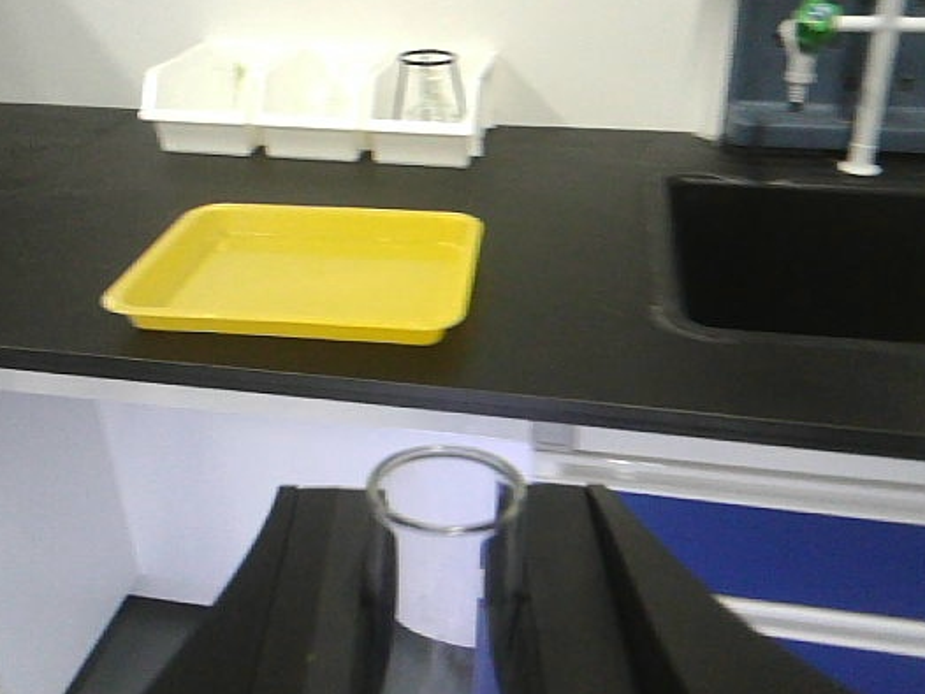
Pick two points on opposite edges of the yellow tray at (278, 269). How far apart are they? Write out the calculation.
Physical size ≈ 34.1 cm
Opposite edges: (134, 262), (471, 280)
Size in pixels = sqrt((471 - 134)^2 + (280 - 262)^2) = 337 px
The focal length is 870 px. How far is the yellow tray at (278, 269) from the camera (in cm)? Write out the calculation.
Depth = focal length * physical size / size in pixels = 870 * 34.1 / 337 = 88.0 cm
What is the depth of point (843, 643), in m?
0.804
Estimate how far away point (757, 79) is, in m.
1.252
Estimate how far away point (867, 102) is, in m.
1.115
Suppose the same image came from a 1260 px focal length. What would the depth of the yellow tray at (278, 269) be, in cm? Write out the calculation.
Depth = focal length * physical size / size in pixels = 1260 * 34.1 / 337 = 127.5 cm
